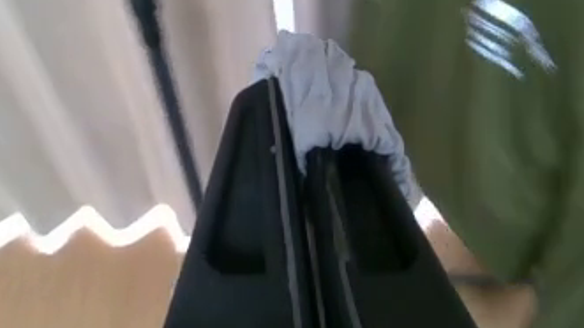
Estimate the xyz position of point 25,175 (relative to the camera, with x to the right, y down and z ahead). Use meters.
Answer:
(-0.540, 0.023, 1.129)

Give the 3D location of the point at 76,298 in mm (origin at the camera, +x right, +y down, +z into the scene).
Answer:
(-487, 304, 1285)

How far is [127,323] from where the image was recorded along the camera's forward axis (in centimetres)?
125.2

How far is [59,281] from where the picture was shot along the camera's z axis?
131.0 centimetres

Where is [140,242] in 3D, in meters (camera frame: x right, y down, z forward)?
(-0.362, 0.185, 1.357)

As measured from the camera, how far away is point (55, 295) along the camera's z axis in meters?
1.292

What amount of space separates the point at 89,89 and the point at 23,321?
64.1 cm

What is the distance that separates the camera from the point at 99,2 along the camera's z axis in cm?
76.4

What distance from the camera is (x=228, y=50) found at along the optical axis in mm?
884

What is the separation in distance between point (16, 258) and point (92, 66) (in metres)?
0.689

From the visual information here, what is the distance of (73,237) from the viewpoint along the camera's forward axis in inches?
53.78

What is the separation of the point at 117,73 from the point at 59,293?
0.643 meters

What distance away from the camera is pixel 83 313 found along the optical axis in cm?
126.8

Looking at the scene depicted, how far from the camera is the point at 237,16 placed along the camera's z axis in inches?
32.57

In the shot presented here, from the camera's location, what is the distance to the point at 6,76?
0.879m
